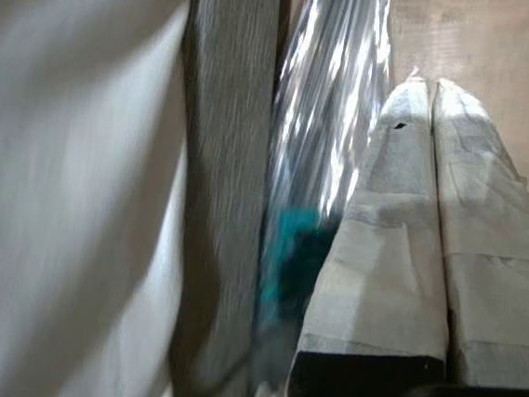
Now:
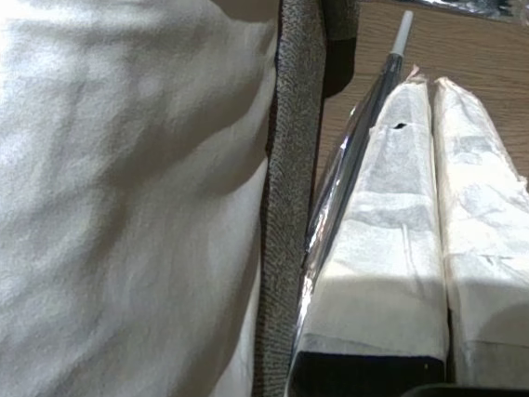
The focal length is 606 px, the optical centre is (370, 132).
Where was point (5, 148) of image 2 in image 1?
out of view
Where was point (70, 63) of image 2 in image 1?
out of view
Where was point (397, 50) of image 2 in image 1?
out of view
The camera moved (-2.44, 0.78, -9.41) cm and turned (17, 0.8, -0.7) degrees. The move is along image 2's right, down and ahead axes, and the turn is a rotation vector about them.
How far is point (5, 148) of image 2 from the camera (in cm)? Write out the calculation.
Same point in image 1: out of view, so can't triangulate
Estimated depth ≈ 15.0 cm
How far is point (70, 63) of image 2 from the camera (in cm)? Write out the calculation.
Same point in image 1: out of view, so can't triangulate
Estimated depth ≈ 16.8 cm
